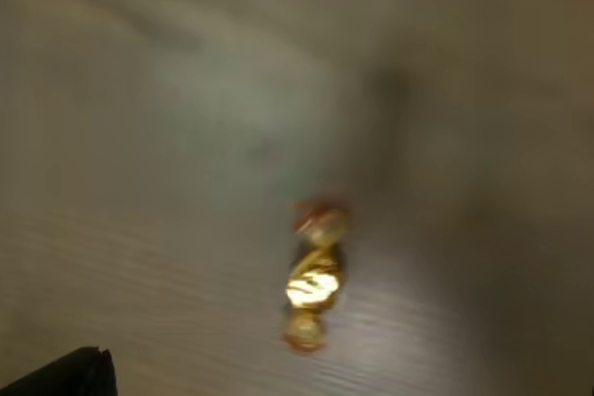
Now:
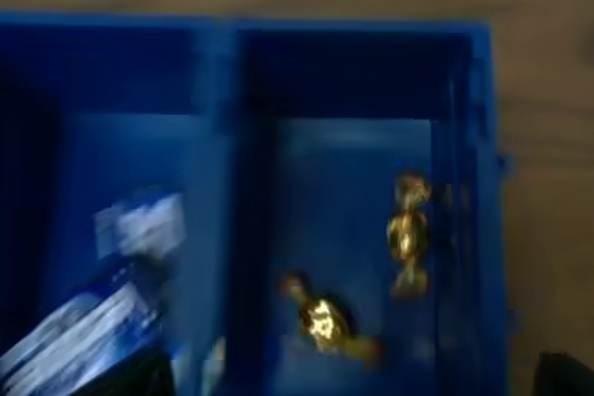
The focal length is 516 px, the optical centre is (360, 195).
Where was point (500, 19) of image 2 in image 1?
out of view
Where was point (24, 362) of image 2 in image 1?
out of view
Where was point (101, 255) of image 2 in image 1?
out of view
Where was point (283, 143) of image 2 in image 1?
out of view
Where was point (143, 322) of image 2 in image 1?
out of view
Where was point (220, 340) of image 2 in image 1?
out of view
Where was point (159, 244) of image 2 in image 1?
out of view
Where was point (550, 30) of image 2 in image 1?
out of view
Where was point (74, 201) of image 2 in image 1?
out of view
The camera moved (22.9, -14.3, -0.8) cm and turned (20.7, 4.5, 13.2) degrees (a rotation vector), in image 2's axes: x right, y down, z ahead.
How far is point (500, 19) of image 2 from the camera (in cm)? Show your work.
Same point in image 1: out of view, so can't triangulate
Depth by eye ≈ 28.2 cm
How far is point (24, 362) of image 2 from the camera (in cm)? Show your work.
Same point in image 1: out of view, so can't triangulate
Depth by eye ≈ 19.3 cm
